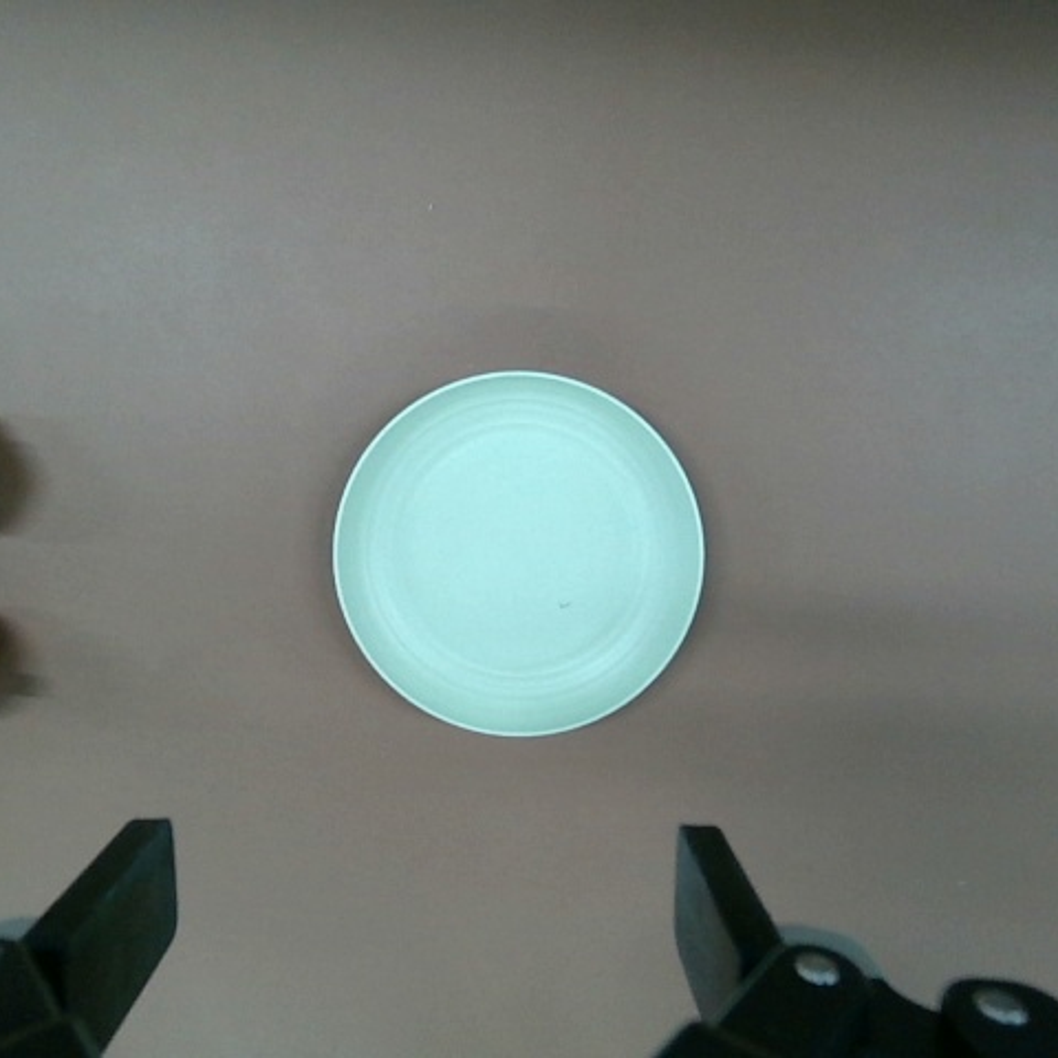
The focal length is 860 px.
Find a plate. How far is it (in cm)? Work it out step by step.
Pixel: (521, 541)
Endpoints: (333, 553), (702, 553)
Size in the image = 702 - 333 = 369 px
Real size ≈ 22.7 cm
Distance from the camera = focal length × real size / size in the image = 860 × 22.7 / 369 = 52.9 cm
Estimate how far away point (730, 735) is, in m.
0.561
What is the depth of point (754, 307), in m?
0.521
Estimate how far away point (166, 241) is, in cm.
53.4
